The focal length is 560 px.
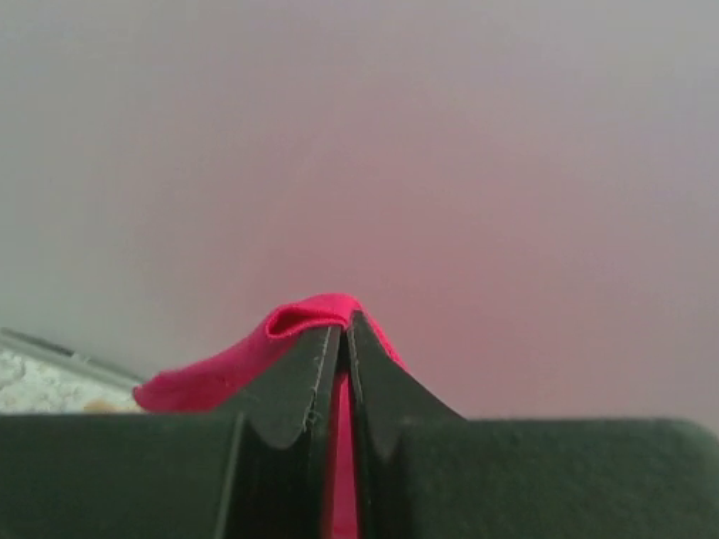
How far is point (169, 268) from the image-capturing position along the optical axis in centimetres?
61.4

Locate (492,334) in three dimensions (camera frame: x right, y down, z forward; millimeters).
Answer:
(157, 77, 668)

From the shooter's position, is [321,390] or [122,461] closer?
[122,461]

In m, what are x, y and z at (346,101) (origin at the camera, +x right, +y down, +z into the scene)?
(-0.012, -0.150, 0.494)

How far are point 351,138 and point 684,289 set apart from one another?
405mm

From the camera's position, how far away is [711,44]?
1.517ft

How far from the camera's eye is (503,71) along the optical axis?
47.8cm

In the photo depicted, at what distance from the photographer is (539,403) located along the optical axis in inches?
29.23

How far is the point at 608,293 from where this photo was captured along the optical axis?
626 millimetres

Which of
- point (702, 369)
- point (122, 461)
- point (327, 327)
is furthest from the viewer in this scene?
point (702, 369)

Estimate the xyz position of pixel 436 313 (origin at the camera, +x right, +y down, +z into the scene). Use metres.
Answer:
(0.089, 0.051, 0.650)

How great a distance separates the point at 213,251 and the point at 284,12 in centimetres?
26.2

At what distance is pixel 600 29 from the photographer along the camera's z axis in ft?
1.496

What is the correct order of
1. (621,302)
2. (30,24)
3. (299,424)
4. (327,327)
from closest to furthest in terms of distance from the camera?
(299,424) < (327,327) < (30,24) < (621,302)

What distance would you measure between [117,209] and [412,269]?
12.46 inches

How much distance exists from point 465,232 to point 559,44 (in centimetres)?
19.9

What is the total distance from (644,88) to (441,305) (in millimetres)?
297

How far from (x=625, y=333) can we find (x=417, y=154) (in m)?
0.346

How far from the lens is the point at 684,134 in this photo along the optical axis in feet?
1.675

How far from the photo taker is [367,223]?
0.576 metres

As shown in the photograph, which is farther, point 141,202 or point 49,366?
point 49,366

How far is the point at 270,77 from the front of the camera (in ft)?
1.572
